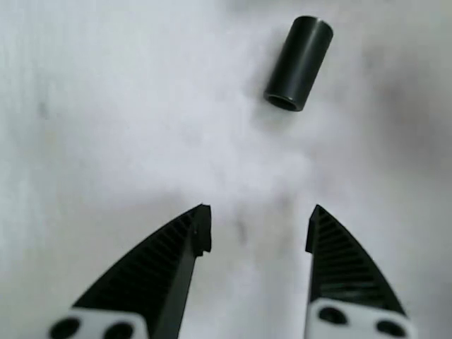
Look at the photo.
Measured from the camera, the black cylindrical sleeve located at 298,63 is 12.7 cm away.
The span of the black cylindrical sleeve located at 298,63 from edge to edge is 1.7 cm.
